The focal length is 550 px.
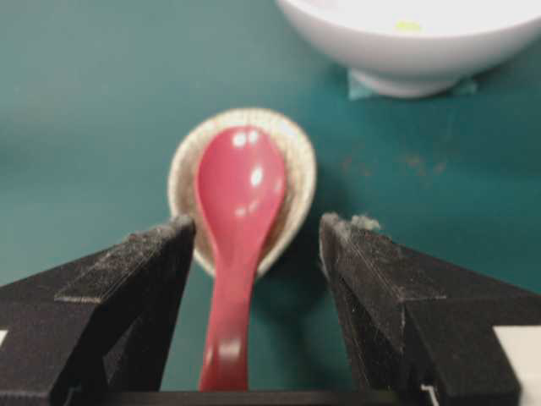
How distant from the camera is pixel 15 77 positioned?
0.326 meters

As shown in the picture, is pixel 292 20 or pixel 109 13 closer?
pixel 292 20

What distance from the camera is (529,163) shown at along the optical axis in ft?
0.819

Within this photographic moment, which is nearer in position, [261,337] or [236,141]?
[261,337]

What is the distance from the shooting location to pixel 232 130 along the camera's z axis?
244 millimetres

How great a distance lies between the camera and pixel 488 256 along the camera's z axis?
220 millimetres

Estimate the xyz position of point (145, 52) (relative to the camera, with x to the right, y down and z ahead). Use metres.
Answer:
(-0.073, -0.095, 0.331)

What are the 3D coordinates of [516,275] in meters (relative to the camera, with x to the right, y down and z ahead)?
(0.097, 0.025, 0.214)

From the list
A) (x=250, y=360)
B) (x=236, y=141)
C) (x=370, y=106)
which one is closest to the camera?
(x=250, y=360)

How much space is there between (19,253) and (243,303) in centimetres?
11.9

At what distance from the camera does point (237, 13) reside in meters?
0.351

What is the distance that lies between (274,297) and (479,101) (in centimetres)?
15.1

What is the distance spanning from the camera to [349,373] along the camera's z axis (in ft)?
0.638

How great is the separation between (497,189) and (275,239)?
0.103 metres

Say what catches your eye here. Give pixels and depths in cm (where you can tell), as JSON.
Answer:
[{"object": "block", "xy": [407, 27]}, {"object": "handle", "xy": [231, 322], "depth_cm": 17.1}, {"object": "bowl", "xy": [415, 52], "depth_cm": 22.1}]

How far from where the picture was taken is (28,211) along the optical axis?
0.257 meters

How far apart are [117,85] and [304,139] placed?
13.6cm

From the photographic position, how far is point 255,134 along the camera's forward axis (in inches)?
9.58
